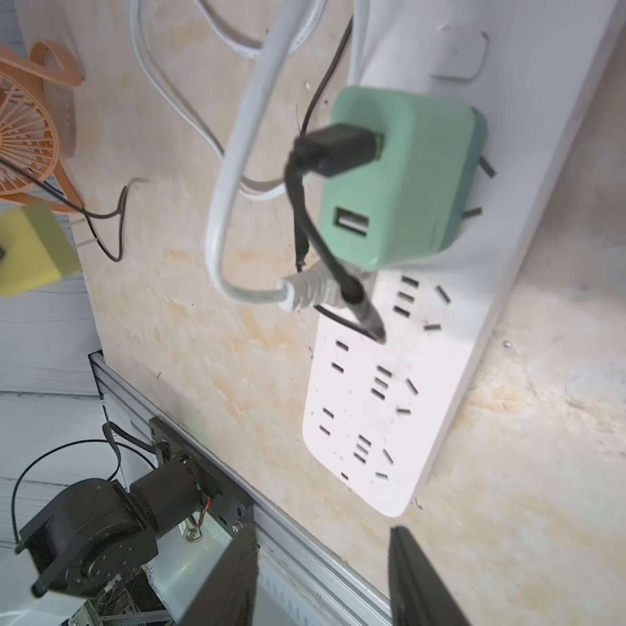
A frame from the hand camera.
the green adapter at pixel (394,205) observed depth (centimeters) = 8.8
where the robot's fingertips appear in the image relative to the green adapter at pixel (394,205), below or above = below
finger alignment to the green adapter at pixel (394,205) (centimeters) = right by 1.7; up by 7.3
